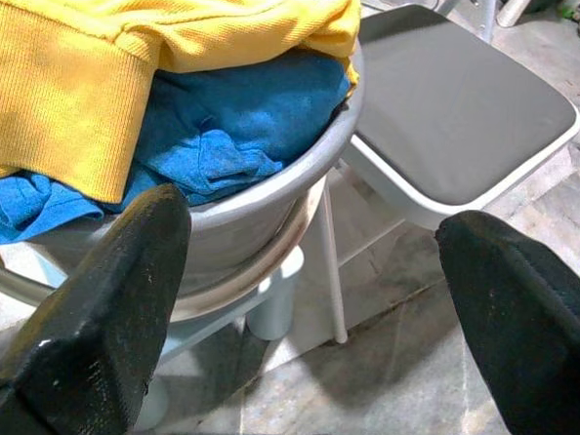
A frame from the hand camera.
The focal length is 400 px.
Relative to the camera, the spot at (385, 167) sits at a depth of 49.9 cm.
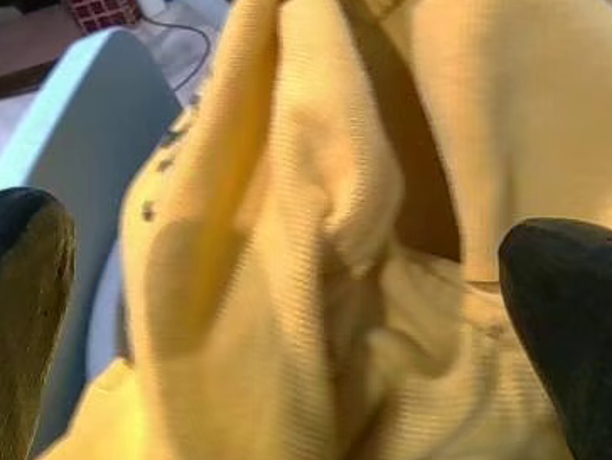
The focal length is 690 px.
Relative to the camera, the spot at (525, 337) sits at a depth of 10.3 cm.
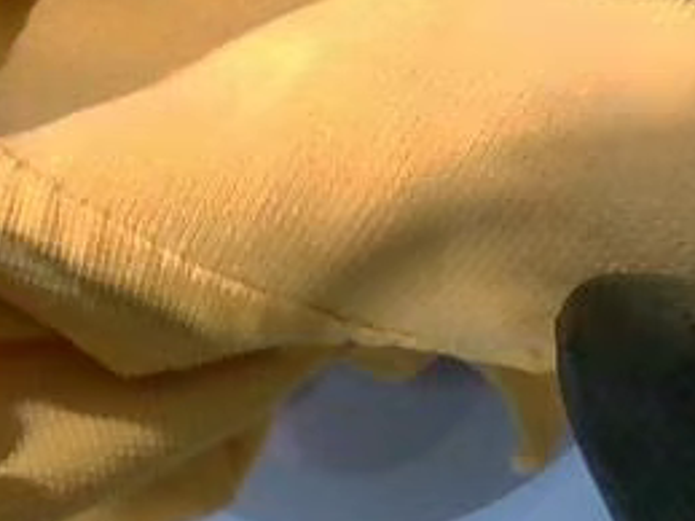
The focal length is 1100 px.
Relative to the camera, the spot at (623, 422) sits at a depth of 9.6 cm.
